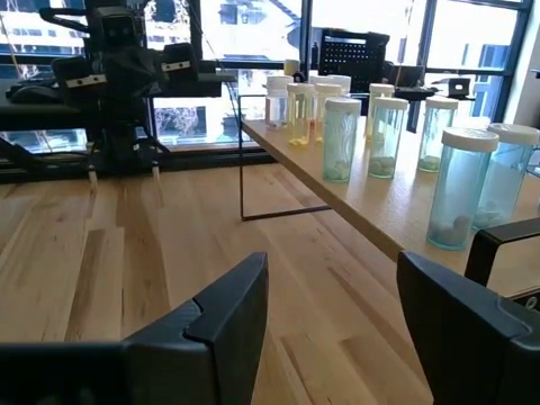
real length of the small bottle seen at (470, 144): 7 cm
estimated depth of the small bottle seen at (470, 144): 19 cm
